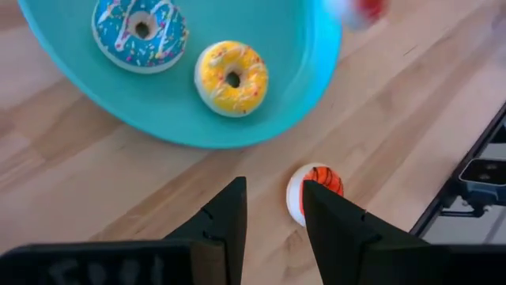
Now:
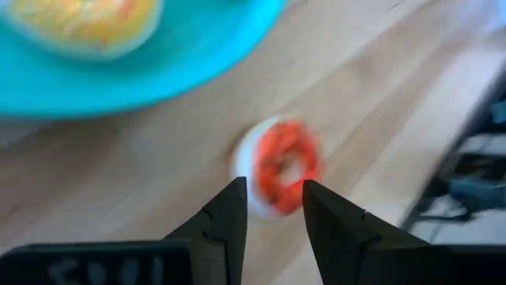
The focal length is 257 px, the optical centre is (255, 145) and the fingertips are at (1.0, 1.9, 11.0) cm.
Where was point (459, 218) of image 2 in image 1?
[473, 212]
